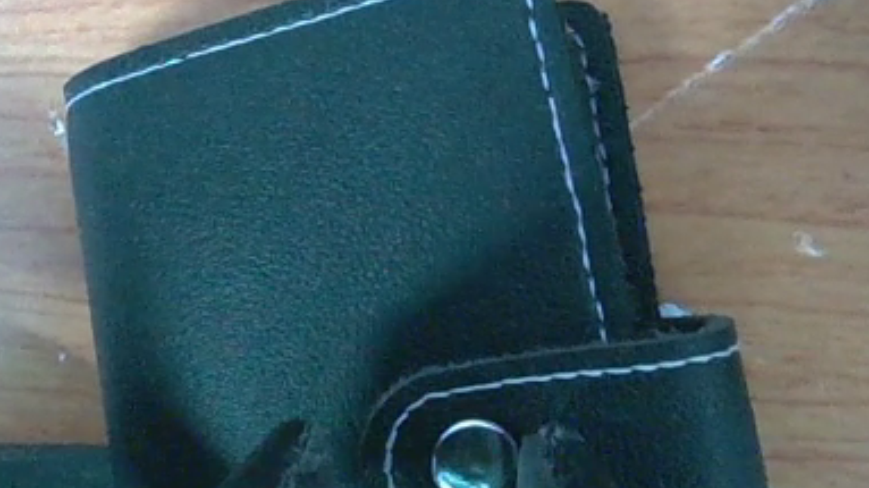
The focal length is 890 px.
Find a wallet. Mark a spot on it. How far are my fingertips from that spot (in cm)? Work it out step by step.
Where the fingertips would meet: at (432, 462), depth ≈ 9.6 cm
Wallet: at (361, 219), depth ≈ 10.3 cm
Forward = object depth − fingertip depth = 10.3 − 9.6 = 0.7 cm
Right of the fingertips ≈ -0.8 cm
Down from the fingertips ≈ -2.6 cm
Total distance = √(forward² + right² + down²) = √(0.7² + (-0.8)² + (-2.6)²) = 2.8 cm
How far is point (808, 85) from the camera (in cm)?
10.7
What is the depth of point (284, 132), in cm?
10.7
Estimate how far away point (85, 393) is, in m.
0.140
